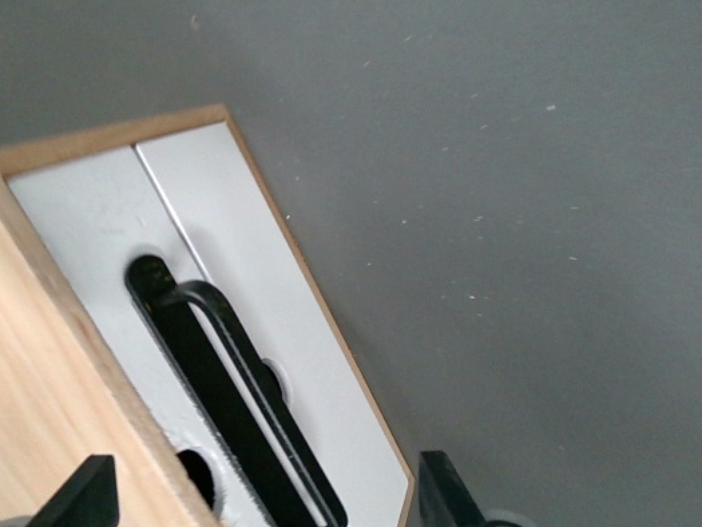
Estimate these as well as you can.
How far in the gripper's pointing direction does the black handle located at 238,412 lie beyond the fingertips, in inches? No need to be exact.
Around 4 inches
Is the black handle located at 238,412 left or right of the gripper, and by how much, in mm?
21 millimetres left
